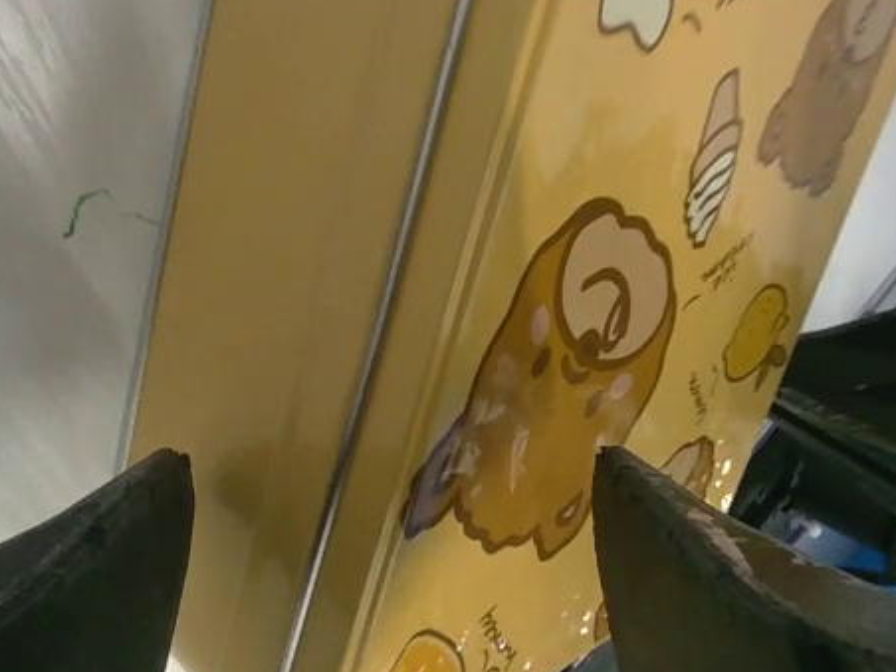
fingertips → the gold tin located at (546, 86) - 6.7 centimetres.
